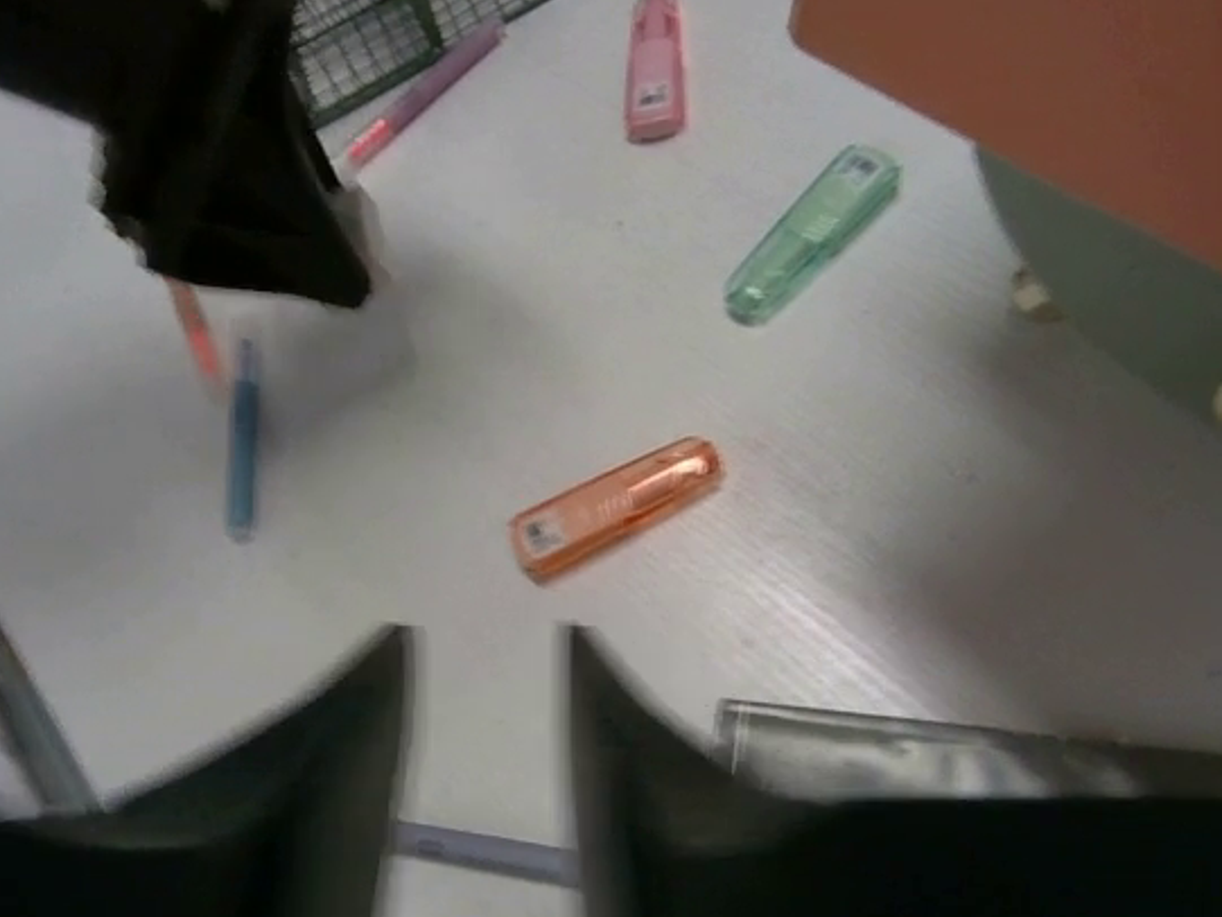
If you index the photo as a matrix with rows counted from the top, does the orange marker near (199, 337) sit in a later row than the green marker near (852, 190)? yes
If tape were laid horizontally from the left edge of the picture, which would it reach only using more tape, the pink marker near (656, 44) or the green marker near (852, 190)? the green marker
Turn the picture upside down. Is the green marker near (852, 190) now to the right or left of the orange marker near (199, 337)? left
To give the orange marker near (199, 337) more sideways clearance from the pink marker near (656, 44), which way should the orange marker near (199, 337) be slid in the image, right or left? left
